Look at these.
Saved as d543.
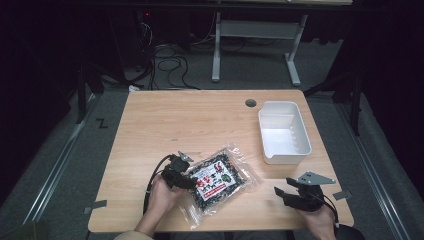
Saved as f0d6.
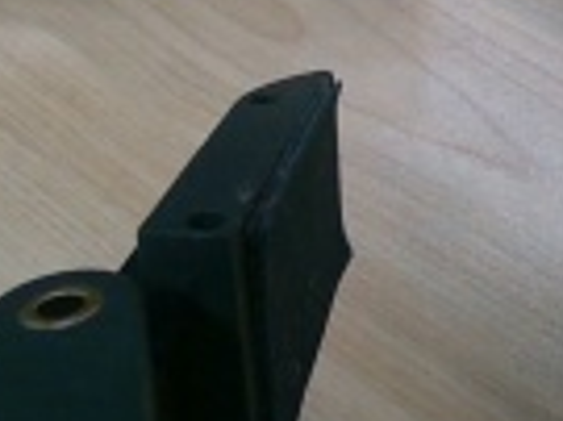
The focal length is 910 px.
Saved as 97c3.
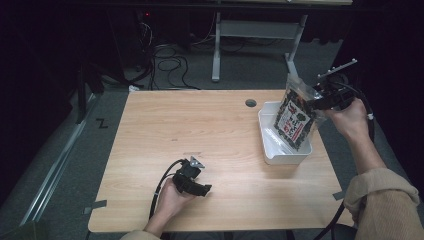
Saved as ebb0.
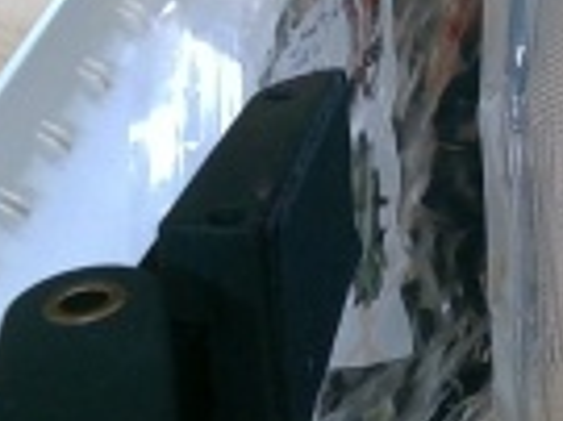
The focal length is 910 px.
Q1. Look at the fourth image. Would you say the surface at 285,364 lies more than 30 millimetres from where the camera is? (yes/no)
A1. Yes.

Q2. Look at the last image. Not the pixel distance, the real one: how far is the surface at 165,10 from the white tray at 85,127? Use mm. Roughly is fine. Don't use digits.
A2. Forty-nine millimetres.

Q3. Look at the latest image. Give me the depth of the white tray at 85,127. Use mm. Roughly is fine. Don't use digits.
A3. Three hundred twenty-nine millimetres.

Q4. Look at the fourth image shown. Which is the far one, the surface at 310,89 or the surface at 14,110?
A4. The surface at 14,110.

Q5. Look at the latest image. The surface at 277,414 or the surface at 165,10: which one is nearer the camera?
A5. The surface at 277,414.

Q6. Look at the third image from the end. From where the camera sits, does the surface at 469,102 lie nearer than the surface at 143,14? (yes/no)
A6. Yes.

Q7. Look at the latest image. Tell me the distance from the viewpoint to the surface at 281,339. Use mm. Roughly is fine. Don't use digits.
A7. Seventy-seven millimetres.

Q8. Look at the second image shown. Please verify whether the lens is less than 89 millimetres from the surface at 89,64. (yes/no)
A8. No.

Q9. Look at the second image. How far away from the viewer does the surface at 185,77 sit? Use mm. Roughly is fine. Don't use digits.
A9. One hundred sixty-six millimetres.

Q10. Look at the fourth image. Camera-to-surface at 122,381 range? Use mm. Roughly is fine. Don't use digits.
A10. Sixty-four millimetres.

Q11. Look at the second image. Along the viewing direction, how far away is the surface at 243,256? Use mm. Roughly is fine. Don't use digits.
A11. Seventy-four millimetres.

